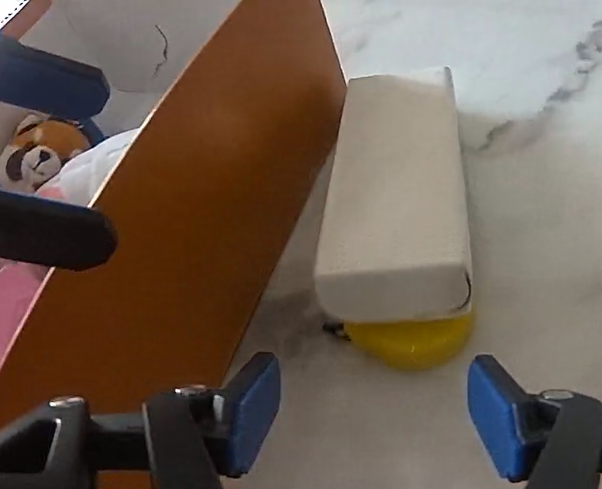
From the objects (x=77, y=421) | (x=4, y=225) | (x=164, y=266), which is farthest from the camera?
(x=164, y=266)

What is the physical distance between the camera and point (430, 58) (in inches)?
14.01

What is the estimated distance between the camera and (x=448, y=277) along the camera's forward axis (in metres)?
0.202

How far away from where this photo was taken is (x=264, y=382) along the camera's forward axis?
0.129 meters

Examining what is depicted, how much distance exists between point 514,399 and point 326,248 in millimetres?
129

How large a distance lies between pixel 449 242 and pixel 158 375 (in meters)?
0.125

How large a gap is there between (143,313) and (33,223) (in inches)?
4.04

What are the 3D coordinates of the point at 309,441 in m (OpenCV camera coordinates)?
(0.002, 0.084, 0.238)

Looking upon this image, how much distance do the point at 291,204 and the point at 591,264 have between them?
0.154 meters

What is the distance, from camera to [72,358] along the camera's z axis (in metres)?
0.181

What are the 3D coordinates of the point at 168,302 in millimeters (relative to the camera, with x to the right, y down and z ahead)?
(-53, 23, 223)

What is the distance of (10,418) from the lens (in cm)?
15.7

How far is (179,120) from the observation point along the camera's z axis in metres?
0.215

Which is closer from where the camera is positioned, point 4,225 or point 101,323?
point 4,225

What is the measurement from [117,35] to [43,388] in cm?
29.0

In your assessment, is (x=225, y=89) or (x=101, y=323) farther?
(x=225, y=89)

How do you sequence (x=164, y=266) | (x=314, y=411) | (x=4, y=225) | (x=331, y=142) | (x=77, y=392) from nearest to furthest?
(x=4, y=225)
(x=77, y=392)
(x=164, y=266)
(x=314, y=411)
(x=331, y=142)

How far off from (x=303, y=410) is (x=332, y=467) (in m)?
0.030

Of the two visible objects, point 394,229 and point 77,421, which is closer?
point 77,421

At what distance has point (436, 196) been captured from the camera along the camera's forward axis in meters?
0.229

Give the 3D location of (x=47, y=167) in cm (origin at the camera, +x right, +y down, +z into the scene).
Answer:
(-15.8, -4.6, 32.9)

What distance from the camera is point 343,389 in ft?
0.810

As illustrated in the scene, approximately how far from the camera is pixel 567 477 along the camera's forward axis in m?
0.066
